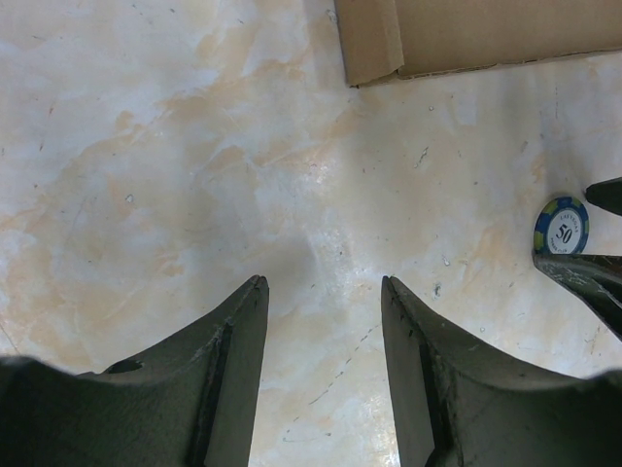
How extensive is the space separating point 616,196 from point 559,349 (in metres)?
0.093

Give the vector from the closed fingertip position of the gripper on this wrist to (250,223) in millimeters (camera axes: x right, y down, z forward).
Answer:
(-28, -23, 14)

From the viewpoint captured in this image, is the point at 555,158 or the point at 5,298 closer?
the point at 5,298

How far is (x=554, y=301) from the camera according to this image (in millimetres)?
233

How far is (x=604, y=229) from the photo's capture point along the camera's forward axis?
0.784ft

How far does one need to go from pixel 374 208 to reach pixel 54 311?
0.126 m

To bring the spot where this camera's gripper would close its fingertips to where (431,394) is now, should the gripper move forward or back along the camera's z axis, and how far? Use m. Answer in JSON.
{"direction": "back", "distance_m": 0.071}

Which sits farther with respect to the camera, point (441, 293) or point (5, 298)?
point (441, 293)

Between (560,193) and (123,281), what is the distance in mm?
217

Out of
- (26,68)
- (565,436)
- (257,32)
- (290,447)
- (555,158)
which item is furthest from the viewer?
(555,158)

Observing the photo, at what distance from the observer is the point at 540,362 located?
0.236 metres

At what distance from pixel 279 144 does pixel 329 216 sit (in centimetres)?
3.6

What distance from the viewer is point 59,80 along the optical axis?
134mm

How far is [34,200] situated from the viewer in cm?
13.6

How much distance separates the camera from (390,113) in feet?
0.582

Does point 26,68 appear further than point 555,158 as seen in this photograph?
No

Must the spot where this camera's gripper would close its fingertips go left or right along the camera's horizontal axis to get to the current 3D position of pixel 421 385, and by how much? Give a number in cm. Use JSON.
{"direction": "right", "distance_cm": 1.8}

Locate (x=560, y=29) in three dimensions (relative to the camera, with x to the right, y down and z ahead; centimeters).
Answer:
(12.3, -10.1, 20.2)

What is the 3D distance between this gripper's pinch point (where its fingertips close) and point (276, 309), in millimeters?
32

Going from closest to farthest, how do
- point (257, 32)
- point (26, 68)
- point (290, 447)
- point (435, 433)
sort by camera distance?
point (435, 433) < point (26, 68) < point (257, 32) < point (290, 447)

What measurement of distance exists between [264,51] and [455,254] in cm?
12.5

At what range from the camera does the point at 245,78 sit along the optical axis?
154 mm

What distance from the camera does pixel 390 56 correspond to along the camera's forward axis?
0.452 ft

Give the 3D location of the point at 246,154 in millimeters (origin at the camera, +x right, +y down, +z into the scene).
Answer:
(-24, -30, 158)

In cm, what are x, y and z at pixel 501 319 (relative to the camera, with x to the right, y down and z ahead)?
(10.1, 4.6, 21.9)

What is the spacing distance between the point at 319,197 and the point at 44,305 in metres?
0.105

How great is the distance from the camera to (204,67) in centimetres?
14.8
